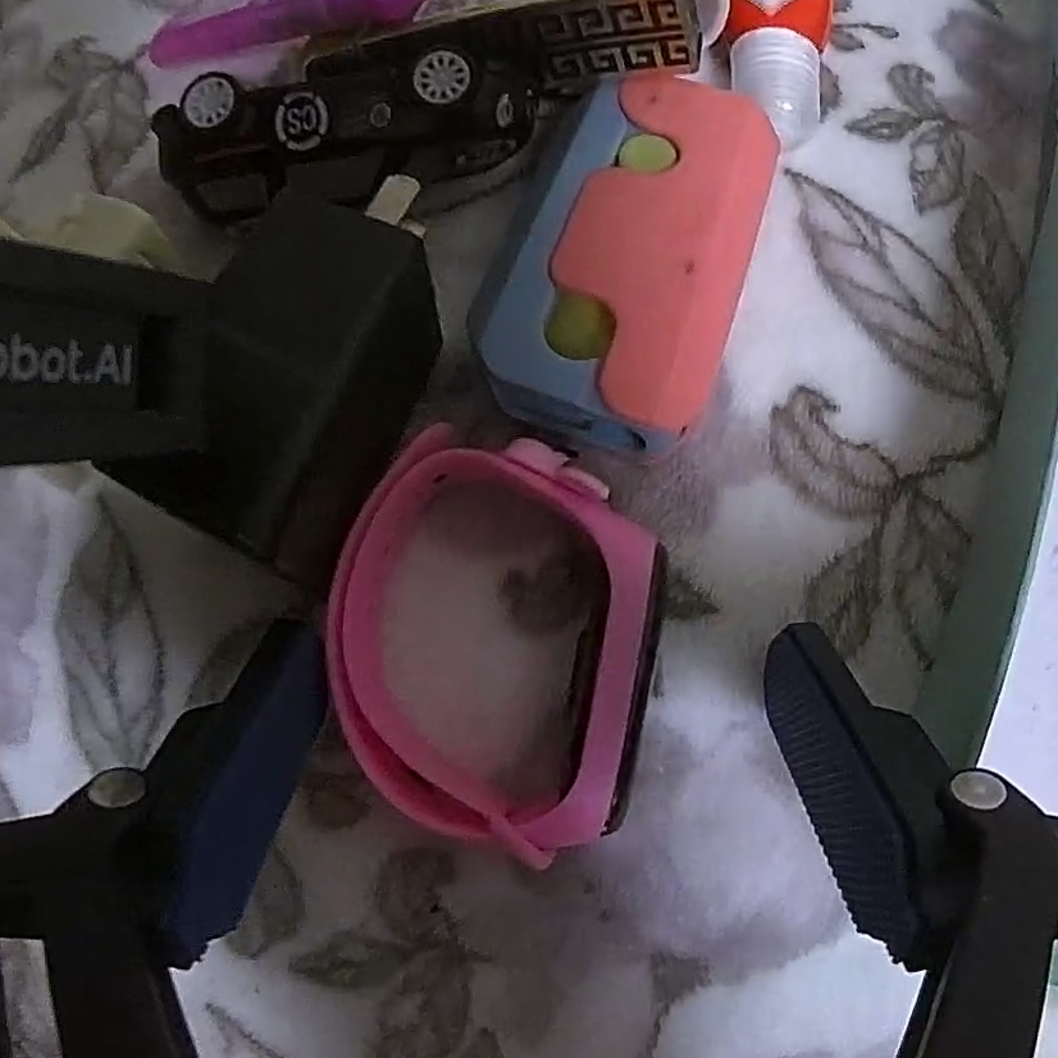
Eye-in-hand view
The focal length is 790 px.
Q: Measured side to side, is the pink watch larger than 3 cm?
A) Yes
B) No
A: A)
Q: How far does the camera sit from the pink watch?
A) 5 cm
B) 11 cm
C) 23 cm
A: B)
